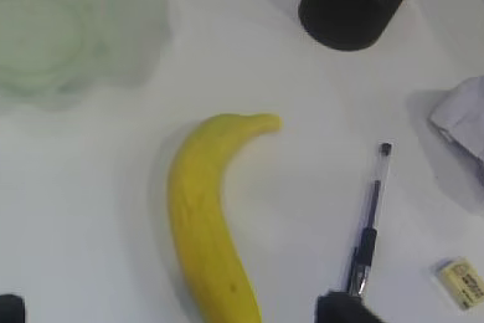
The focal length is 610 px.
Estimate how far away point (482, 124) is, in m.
0.470
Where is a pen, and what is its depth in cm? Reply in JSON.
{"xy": [363, 252], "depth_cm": 44.6}
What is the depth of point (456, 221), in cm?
47.8
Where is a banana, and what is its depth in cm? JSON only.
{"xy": [214, 271], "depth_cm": 39.5}
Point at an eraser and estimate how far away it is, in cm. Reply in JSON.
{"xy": [467, 288], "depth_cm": 43.9}
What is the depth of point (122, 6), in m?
0.529
